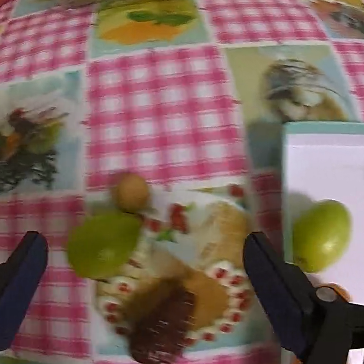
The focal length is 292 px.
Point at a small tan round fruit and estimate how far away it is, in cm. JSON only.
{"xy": [130, 192], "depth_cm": 18.4}
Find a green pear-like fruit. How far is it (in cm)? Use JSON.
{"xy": [104, 245], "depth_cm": 16.1}
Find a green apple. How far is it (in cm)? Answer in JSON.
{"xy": [322, 235], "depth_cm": 13.8}
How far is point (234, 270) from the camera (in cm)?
17.3
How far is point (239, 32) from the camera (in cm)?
24.5
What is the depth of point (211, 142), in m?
0.21
